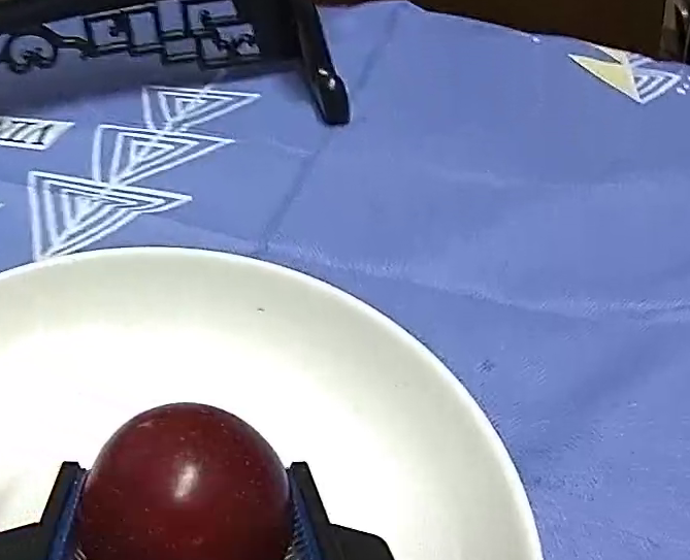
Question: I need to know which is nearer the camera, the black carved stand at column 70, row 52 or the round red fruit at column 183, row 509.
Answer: the round red fruit

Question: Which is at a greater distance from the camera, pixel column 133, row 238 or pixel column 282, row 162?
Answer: pixel column 282, row 162

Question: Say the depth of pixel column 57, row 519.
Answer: approx. 86 mm

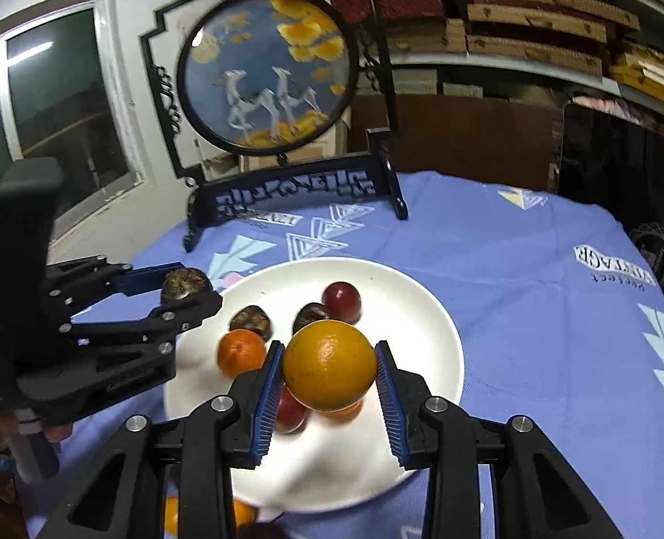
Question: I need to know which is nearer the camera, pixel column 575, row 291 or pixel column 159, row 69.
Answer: pixel column 575, row 291

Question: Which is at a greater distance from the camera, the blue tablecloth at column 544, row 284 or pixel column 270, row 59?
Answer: pixel column 270, row 59

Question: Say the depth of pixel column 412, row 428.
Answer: approx. 66 mm

